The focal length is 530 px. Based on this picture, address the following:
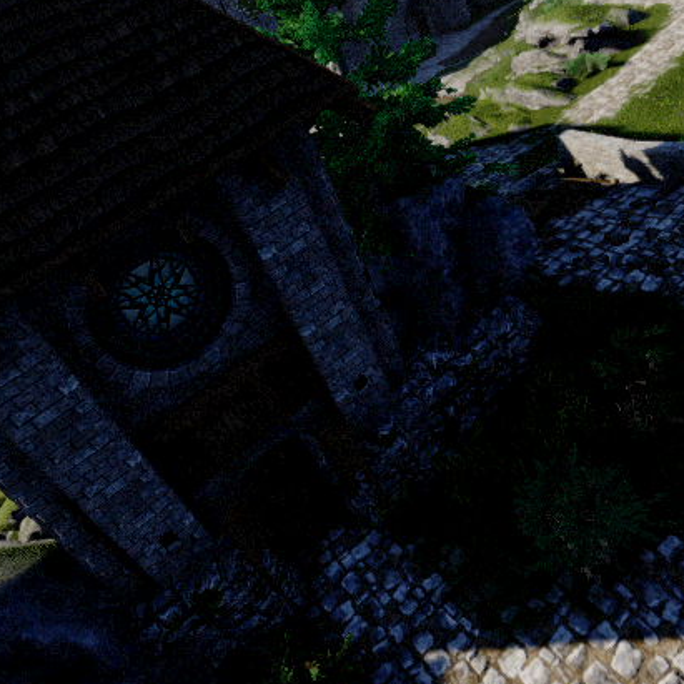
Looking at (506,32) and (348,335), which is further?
(506,32)

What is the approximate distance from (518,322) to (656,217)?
14.3 feet

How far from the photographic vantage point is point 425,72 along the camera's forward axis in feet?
134

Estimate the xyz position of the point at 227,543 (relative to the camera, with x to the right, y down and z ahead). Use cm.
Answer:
(-189, 315, 903)

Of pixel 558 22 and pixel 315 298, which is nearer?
pixel 315 298

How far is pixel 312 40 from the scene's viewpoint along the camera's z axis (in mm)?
9103

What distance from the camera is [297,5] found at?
9016 mm

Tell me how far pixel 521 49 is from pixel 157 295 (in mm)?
36124

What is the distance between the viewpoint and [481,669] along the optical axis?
8.81 metres

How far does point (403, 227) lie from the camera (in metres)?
10.4

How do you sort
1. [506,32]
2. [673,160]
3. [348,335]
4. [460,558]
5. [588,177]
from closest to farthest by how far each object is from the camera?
[348,335] < [460,558] < [673,160] < [588,177] < [506,32]

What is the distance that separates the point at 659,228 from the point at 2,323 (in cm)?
1236

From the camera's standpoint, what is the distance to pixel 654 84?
20314 millimetres

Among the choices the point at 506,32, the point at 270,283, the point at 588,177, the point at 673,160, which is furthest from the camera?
the point at 506,32

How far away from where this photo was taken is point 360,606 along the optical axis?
9.75 metres

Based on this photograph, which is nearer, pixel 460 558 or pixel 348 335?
pixel 348 335

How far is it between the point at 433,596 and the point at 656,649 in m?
3.12

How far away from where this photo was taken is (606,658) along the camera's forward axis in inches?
335

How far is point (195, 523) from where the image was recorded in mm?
8512

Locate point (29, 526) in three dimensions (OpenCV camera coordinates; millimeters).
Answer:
(-5041, 2880, 8733)

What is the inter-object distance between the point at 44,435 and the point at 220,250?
320 cm

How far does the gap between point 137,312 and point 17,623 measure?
449cm

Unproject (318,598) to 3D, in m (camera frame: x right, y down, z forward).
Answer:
(-0.46, 4.38, 10.07)
